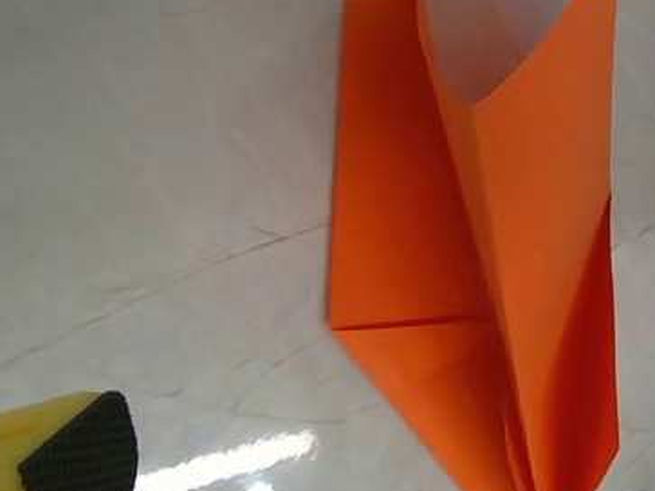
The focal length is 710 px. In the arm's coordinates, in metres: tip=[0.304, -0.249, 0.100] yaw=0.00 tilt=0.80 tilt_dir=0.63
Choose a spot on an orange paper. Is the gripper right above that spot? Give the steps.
Orange paper: at (444, 224)
Where the gripper would land: (186, 322)
Error right in the image ~ 0.072 m
Error up in the image ~ 0.015 m
Image right, in the arm's axes = (cos(yaw), sin(yaw)) = (cos(0.00), sin(0.00)) = (1.000, 0.000)
Image up, in the arm's axes = (-sin(yaw), cos(yaw)) = (0.000, 1.000)
Move = error right * image right + error up * image up = 0.072 * (1.000, 0.000) + 0.015 * (0.000, 1.000) = (0.072, 0.015) m
New position = tip + move = (0.304, -0.249) + (0.072, 0.015) = (0.376, -0.234) m
Length of the move = sqrt(0.072**2 + 0.015**2) = 0.074 m
Lined up (within 0.02 m)? 0.074 >= 0.02, so no
